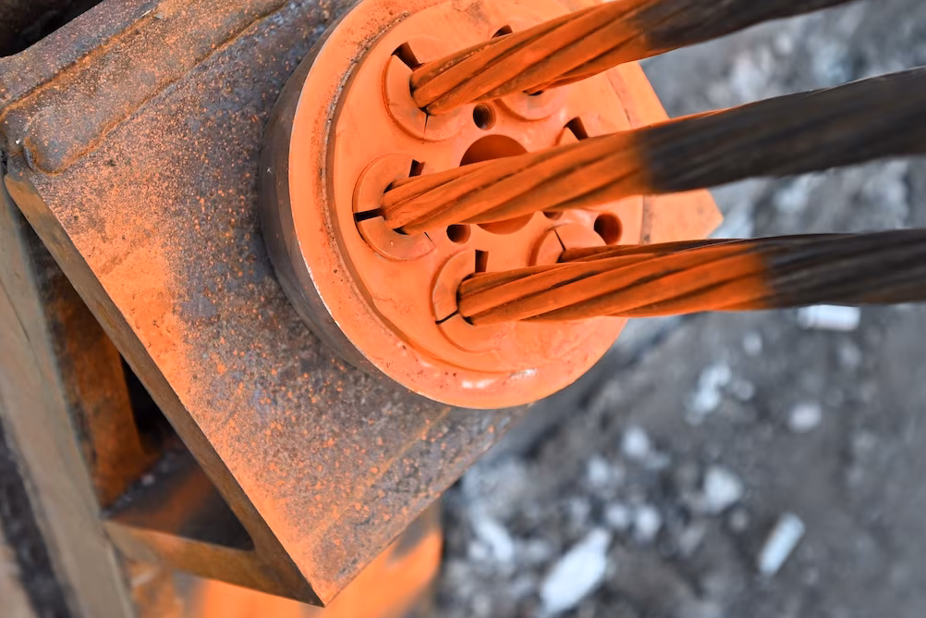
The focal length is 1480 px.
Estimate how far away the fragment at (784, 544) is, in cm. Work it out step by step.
Endpoints: (798, 516), (760, 572)
Actual size ≈ 5.4 cm
Size in pixels = √((798 − 760)² + (572 − 516)²) = 68 px
Distance = focal length × actual size ÷ size in pixels = 1480 × 5.4 ÷ 68 = 117.5 cm
